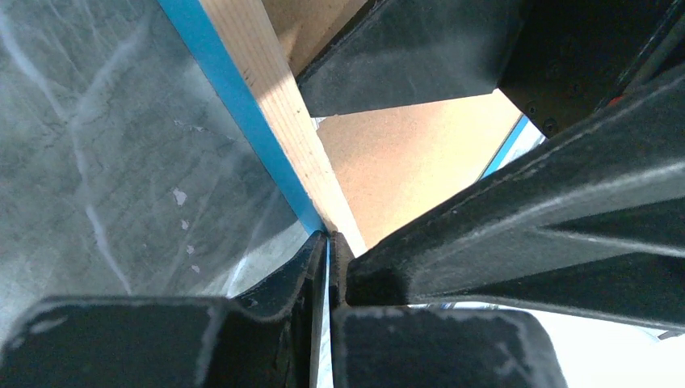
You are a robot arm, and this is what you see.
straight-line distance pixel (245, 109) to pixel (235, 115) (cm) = 1.0
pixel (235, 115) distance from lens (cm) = 10.8
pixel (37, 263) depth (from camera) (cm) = 8.6
